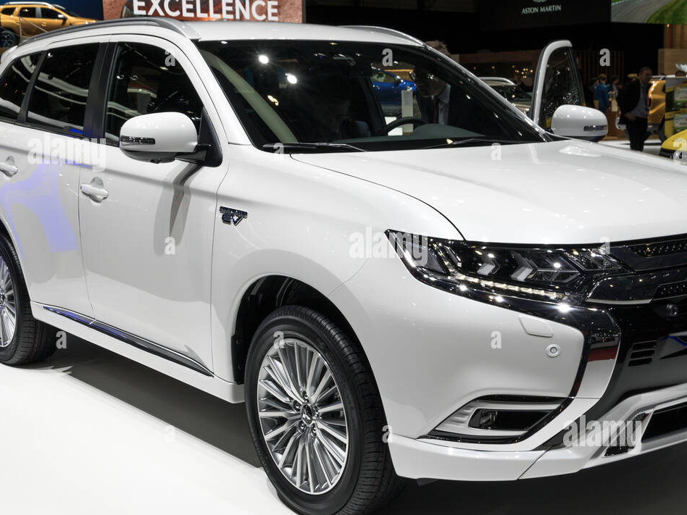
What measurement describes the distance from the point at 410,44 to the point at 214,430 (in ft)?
6.46

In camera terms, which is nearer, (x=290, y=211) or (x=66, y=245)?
(x=290, y=211)

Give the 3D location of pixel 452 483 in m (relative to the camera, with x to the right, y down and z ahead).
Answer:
(0.41, 0.85, 3.54)

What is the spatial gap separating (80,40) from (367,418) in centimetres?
259

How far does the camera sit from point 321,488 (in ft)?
10.4

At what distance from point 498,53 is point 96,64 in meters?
26.3

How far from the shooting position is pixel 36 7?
17500 mm

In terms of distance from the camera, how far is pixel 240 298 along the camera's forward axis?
3.33 m

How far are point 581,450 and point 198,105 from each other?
1.95 m

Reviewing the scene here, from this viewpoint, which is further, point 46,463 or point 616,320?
point 46,463

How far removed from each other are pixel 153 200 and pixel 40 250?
115 centimetres

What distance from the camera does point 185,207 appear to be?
3556mm

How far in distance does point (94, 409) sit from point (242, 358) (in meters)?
1.37

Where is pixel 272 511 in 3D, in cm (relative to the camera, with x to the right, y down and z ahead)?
(-25, 90, 338)

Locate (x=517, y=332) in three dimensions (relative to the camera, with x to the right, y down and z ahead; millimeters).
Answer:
(477, 206, 2589)

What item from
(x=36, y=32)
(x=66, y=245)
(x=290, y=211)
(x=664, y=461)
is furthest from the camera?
(x=36, y=32)

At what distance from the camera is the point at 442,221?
275 centimetres

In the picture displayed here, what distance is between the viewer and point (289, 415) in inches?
128

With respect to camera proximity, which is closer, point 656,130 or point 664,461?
point 664,461

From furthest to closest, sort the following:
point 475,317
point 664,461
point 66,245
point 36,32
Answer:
point 36,32
point 66,245
point 664,461
point 475,317

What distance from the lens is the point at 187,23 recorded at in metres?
3.98

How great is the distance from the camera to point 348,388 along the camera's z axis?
9.51 feet

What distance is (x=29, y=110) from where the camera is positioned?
4.85 metres
